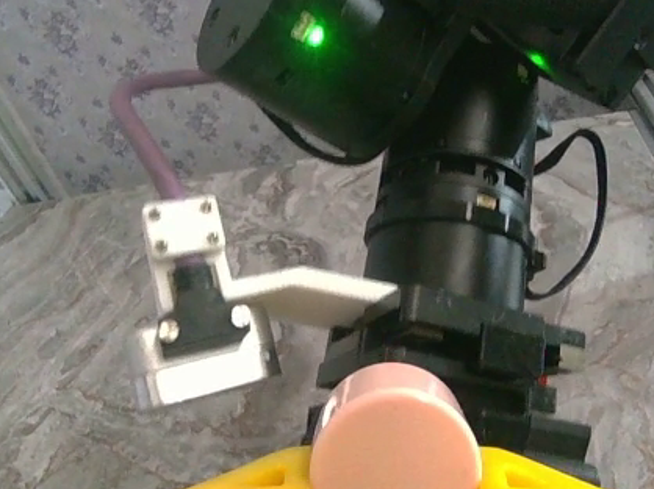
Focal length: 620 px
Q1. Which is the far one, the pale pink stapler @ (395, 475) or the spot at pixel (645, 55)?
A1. The spot at pixel (645, 55).

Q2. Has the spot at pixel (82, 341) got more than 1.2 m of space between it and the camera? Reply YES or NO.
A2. NO.

